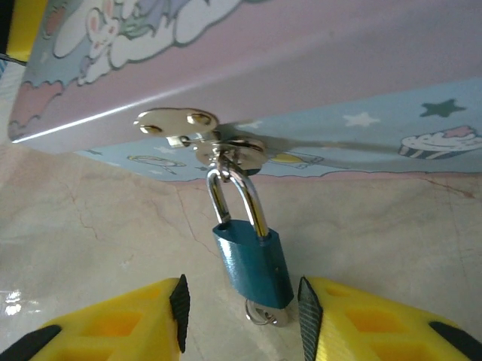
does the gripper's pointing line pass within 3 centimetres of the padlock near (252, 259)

Yes.

